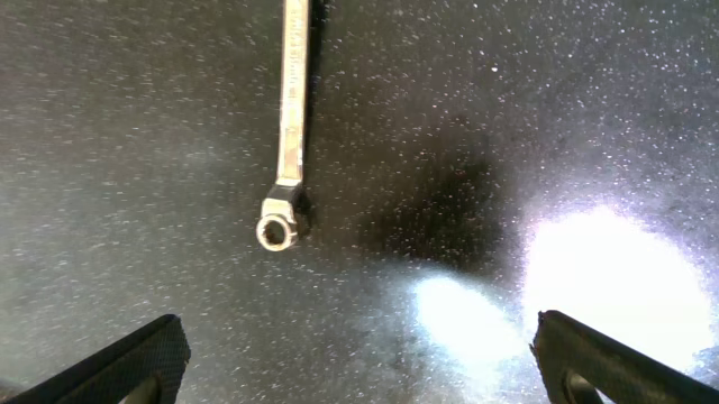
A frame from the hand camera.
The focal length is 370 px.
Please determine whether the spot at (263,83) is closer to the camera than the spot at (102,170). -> yes
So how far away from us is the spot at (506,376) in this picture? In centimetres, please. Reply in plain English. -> The camera is separated from the spot at (506,376) by 16.0 centimetres.
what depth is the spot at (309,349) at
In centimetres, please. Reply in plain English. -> Relative to the camera, the spot at (309,349) sits at a depth of 18.4 centimetres.
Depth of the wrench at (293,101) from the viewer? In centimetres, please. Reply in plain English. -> The estimated depth of the wrench at (293,101) from the camera is 16.8 centimetres.
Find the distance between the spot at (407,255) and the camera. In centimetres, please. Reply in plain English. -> The depth at the spot at (407,255) is 16.7 centimetres.
